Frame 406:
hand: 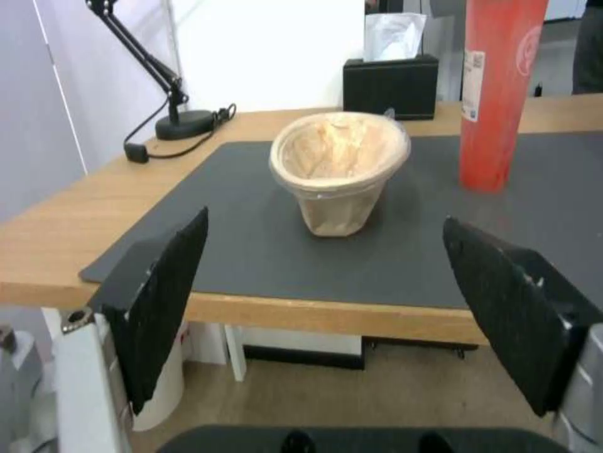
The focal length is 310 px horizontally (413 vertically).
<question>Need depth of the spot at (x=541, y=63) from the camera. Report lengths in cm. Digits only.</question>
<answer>212.0</answer>
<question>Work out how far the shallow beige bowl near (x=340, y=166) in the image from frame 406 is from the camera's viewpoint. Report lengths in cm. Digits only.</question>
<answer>39.9</answer>
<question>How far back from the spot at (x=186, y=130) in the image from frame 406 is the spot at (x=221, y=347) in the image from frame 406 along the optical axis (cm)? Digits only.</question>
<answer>50.0</answer>
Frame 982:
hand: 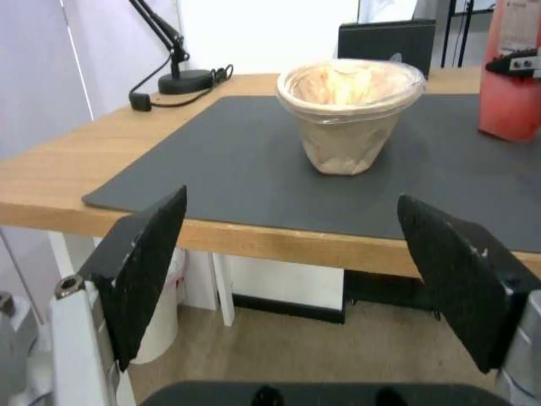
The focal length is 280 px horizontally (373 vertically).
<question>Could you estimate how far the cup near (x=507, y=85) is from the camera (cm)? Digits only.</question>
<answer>29.4</answer>
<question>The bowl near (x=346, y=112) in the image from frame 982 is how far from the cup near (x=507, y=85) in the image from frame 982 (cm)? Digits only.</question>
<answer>21.9</answer>
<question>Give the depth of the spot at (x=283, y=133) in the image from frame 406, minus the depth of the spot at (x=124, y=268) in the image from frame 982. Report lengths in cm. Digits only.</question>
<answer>28.4</answer>
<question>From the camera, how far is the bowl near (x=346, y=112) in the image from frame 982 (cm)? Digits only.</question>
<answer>21.1</answer>
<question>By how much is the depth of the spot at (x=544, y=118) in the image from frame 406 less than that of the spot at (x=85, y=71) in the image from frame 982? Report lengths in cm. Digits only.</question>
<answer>37.8</answer>
